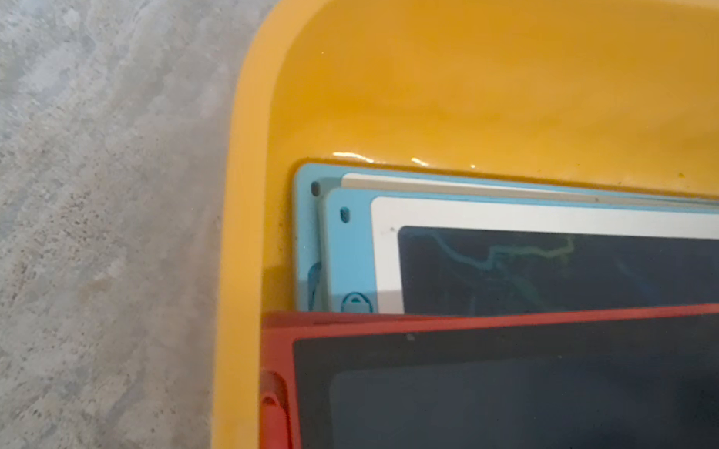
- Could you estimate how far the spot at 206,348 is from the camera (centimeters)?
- 15.4 centimeters.
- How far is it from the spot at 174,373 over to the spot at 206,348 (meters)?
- 0.012 meters.
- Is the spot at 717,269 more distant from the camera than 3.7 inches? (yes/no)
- Yes.
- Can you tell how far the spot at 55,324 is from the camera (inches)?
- 5.4 inches.
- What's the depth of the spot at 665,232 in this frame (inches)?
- 8.0 inches.
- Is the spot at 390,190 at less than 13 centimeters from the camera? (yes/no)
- No.
